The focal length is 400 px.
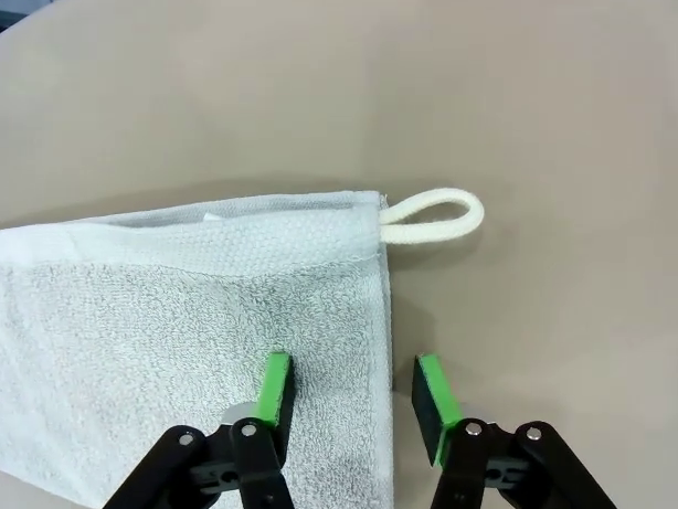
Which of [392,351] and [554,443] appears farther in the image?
[392,351]

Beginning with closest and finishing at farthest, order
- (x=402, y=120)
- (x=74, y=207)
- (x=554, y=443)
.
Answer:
(x=554, y=443)
(x=402, y=120)
(x=74, y=207)

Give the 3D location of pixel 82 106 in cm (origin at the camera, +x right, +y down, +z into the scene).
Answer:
(-11.5, -6.6, 14.5)

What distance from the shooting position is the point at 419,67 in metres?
0.130

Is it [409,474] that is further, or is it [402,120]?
[409,474]

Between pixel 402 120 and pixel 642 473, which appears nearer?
pixel 402 120

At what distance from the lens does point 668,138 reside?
4.78 inches

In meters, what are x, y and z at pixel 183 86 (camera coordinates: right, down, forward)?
(-0.061, -0.066, 0.139)

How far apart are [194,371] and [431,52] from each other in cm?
15.6

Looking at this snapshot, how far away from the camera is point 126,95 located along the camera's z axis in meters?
0.142

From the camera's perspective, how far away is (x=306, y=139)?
5.49 inches

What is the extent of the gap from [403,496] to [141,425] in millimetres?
132

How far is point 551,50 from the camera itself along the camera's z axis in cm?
12.2

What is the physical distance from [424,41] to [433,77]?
0.014m

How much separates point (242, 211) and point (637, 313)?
16.9 centimetres

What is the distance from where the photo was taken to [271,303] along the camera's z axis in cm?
14.5

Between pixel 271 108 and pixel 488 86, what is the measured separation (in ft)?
0.259

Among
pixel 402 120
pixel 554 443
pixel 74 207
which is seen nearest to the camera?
pixel 554 443

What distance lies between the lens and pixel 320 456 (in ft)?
0.516

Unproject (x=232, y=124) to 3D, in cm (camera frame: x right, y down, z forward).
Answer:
(-4.0, -4.9, 14.1)

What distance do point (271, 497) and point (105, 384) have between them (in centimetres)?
12.8

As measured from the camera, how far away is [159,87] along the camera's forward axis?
0.140 meters

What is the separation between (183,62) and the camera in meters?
0.137
